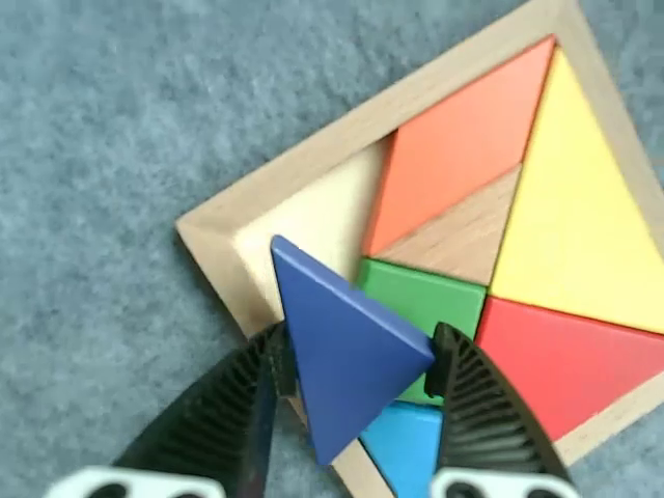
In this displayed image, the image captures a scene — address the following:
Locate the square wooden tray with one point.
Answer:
[213, 233]

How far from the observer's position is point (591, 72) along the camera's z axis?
0.129 meters

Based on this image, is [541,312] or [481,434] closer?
[481,434]

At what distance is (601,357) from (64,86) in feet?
0.543

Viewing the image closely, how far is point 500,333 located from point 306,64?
0.302 ft

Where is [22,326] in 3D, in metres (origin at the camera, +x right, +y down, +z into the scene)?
(-0.087, 0.021, 0.126)

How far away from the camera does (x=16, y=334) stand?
12.6 centimetres

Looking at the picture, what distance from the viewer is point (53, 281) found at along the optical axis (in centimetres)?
12.6

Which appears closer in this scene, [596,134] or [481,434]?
[481,434]

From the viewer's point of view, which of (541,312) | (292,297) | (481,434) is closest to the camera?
(481,434)

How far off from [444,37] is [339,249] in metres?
0.067

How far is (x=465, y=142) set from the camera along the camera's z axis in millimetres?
126

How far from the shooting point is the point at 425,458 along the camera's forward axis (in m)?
0.132

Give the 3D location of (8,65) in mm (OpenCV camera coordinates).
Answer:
(-87, -48, 120)

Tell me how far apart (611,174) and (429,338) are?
7.0 centimetres

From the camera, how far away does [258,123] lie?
0.423 feet

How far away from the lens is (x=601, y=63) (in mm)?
129

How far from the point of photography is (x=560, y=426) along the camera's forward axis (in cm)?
13.7
